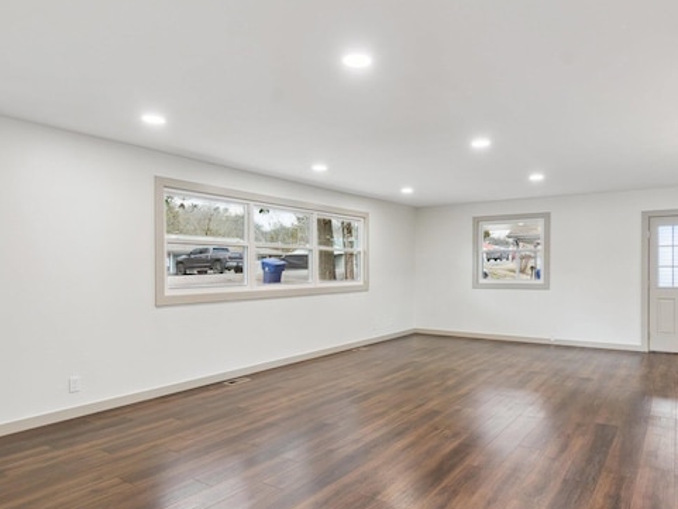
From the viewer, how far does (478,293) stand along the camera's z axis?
8.20 meters

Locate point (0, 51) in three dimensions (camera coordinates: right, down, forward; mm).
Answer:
(-1837, -1109, 2749)

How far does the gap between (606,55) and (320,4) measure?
160cm

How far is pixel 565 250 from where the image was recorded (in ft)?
24.0

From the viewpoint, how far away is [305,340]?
6.52 metres

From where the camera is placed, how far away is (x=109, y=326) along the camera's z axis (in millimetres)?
4487

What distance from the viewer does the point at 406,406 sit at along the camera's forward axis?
13.9ft

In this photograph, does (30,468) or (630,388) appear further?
(630,388)

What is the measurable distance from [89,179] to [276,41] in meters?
2.75

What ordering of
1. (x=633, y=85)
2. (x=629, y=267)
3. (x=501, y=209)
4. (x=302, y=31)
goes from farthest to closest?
(x=501, y=209) → (x=629, y=267) → (x=633, y=85) → (x=302, y=31)

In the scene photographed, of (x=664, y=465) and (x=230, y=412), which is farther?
(x=230, y=412)

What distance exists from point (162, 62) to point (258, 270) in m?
3.43

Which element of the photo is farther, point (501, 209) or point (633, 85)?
point (501, 209)

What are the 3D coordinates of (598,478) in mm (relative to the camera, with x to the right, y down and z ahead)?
(1590, 1374, 2664)

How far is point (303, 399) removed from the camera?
4558 millimetres

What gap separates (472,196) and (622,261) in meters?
2.52

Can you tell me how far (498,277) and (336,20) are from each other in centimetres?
672

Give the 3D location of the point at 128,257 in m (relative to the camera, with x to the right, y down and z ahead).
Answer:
(-2.00, 0.03, 4.67)

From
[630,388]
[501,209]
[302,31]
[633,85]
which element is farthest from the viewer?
[501,209]

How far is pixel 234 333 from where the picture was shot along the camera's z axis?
5584mm

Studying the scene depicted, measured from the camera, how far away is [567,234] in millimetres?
7298

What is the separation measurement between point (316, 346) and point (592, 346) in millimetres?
4352

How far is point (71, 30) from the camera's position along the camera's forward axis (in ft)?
8.13
